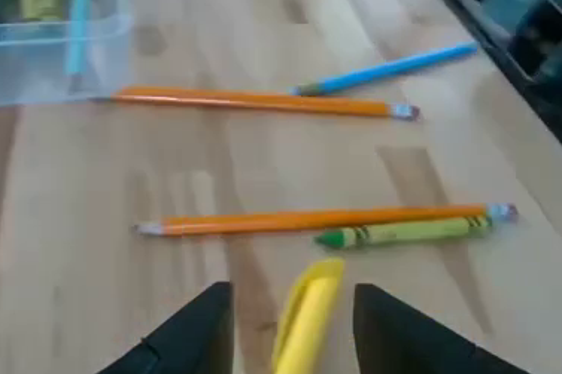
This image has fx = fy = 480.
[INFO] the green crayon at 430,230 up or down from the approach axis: down
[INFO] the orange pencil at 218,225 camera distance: 20.6 cm
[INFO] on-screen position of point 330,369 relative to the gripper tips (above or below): below
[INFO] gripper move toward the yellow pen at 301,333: right 0.6 cm, down 4.2 cm, forward 5.6 cm
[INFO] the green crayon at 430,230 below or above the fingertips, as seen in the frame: above
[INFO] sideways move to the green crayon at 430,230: right 7.1 cm
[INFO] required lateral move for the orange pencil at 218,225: left
